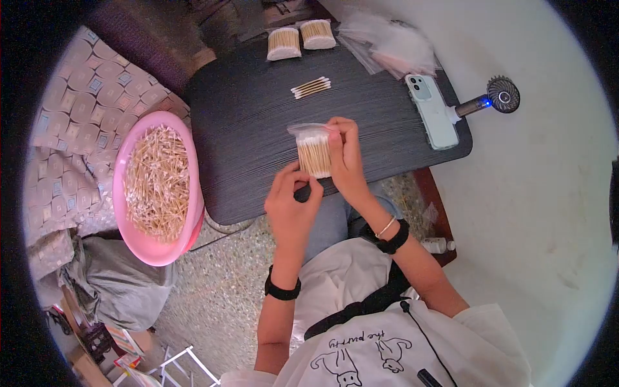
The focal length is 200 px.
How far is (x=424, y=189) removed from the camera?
2.535 feet

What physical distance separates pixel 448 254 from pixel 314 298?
2.043 feet

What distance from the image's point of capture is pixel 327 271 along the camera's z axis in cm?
38.1

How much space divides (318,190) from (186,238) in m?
0.264

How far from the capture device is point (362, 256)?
0.427 m

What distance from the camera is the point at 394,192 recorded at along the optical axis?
32.48 inches

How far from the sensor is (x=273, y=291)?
29.5 centimetres

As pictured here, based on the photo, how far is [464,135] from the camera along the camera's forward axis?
0.326m

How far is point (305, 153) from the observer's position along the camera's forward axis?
287mm

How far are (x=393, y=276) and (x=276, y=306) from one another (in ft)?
0.775

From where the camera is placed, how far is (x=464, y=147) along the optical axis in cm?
32.7

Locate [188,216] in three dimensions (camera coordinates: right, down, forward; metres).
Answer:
(-0.240, 0.020, 0.290)

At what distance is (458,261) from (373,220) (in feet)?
1.981

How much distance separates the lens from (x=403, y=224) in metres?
0.314

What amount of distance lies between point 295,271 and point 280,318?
0.097m

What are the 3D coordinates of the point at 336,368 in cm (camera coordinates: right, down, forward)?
(1.5, 20.7, 18.5)

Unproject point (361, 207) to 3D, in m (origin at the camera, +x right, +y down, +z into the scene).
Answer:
(0.057, 0.004, 0.303)
